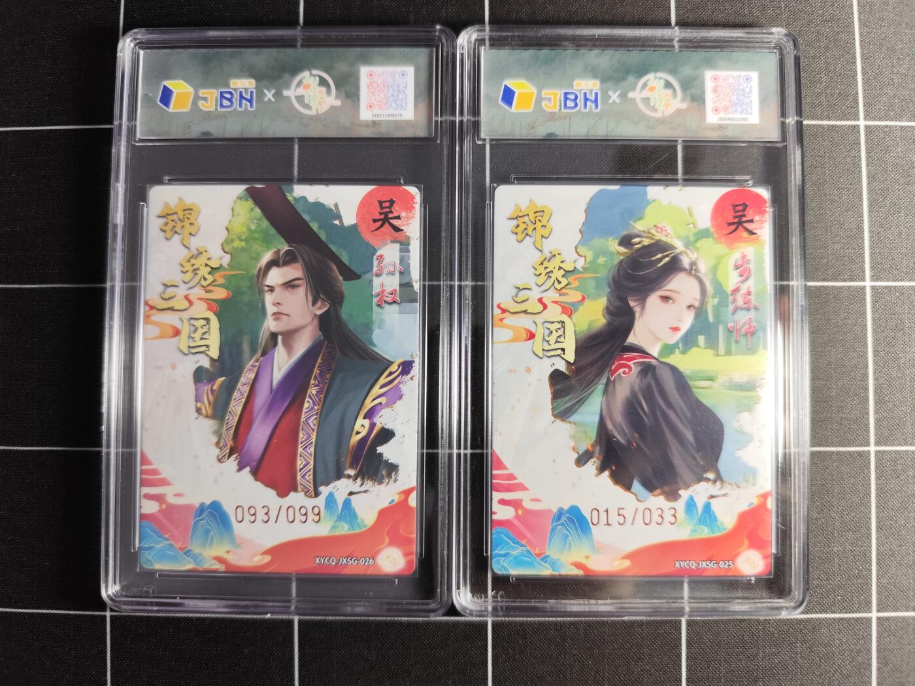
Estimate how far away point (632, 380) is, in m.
0.139
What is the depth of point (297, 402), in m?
0.140
